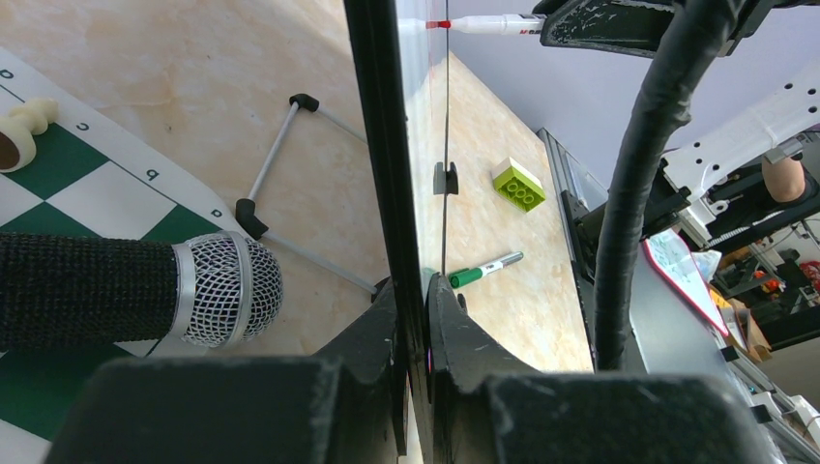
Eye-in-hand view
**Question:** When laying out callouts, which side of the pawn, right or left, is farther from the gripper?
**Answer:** left

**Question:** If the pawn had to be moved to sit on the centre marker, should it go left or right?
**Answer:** right

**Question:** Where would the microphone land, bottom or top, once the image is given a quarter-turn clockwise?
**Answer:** top

